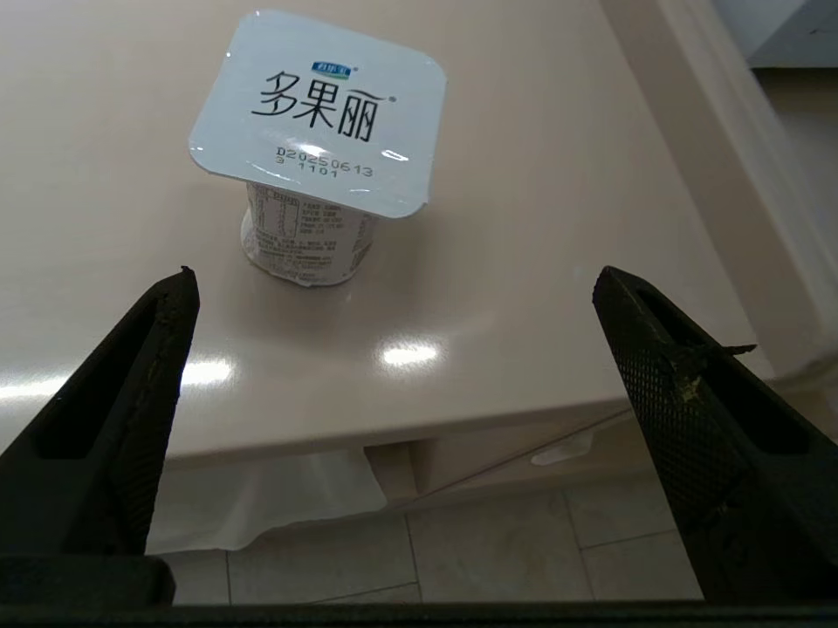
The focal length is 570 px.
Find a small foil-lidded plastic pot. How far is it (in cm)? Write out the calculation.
Pixel: (318, 125)
Endpoints: (198, 118), (428, 189)
Span in the image = √((428 - 198)² + (189 - 118)²) = 241 px
Real span ≈ 6.3 cm
Depth = focal length × real span / span in the image = 570 × 6.3 / 241 = 14.9 cm
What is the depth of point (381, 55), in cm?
16.6
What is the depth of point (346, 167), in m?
0.150
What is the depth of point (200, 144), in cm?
14.6
